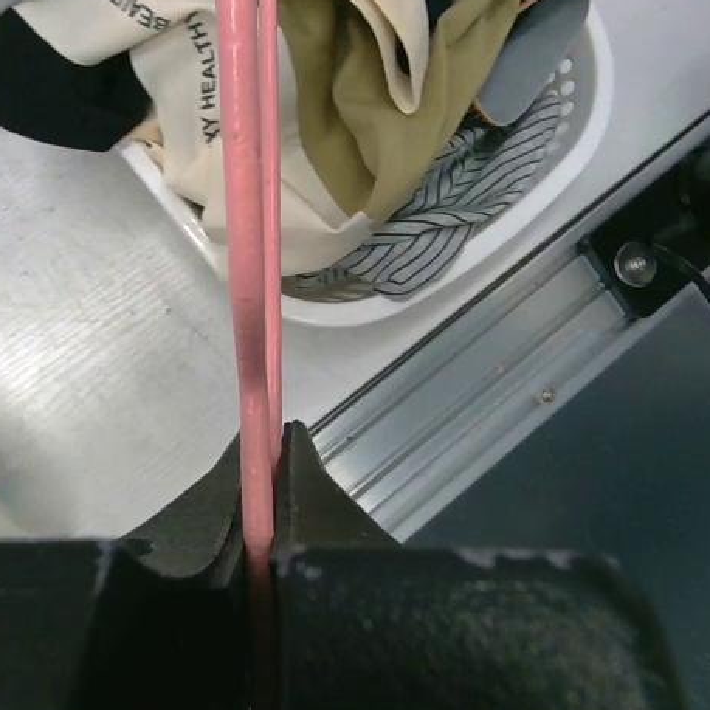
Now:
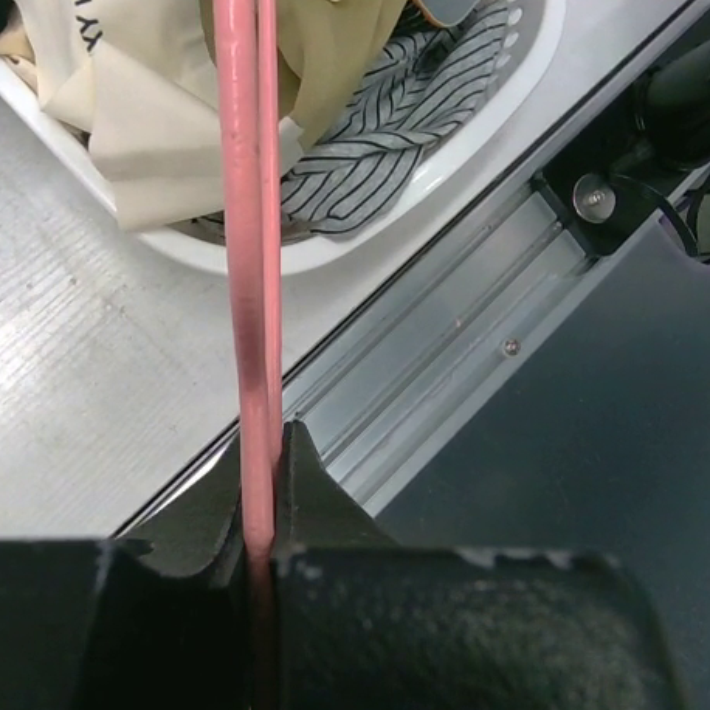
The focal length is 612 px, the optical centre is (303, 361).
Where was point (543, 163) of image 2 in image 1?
[589, 230]
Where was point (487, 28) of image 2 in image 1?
[540, 120]
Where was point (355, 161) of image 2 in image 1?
[415, 237]
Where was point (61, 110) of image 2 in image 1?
[182, 188]
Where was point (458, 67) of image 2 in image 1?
[512, 153]
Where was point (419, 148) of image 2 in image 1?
[470, 225]
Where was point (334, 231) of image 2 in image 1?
[392, 293]
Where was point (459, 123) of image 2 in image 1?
[508, 203]
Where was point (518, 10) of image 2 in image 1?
[570, 103]
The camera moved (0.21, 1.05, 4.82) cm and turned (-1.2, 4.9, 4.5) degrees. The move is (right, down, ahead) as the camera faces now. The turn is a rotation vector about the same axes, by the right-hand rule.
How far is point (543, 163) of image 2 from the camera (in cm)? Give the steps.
In image 1: (589, 230)
Lens distortion: small
Without the rotation = (589, 230) rotated by (1.2, -4.9, -4.5) degrees = (518, 202)
Parallax in y = 202 − 163 = 39 px
Pixels from centre = 202 − 361 = -159 px
Depth = (focal length × move down − pixels from centre × move ahead) / parallax = (612 × 1.05 − (-159) × 4.82) / 39 = (642.6 − (-766.38)) / 39 = 1408.98 / 39 = 36.1 cm
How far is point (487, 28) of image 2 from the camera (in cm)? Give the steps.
In image 1: (540, 120)
Lens distortion: small
Without the rotation = (540, 120) rotated by (1.2, -4.9, -4.5) degrees = (464, 96)
Parallax in y = 96 − 28 = 68 px
Pixels from centre = 96 − 361 = -265 px
Depth = (focal length × move down − pixels from centre × move ahead) / parallax = (612 × 1.05 − (-265) × 4.82) / 68 = (642.6 − (-1277.3)) / 68 = 1919.9 / 68 = 28.2 cm
